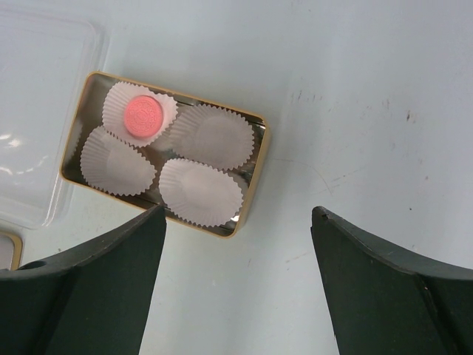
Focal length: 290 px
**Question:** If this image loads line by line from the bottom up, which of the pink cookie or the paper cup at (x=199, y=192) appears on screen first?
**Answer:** The paper cup

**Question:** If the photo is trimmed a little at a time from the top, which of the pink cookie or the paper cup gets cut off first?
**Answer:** The pink cookie

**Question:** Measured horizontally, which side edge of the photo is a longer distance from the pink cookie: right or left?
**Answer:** Right

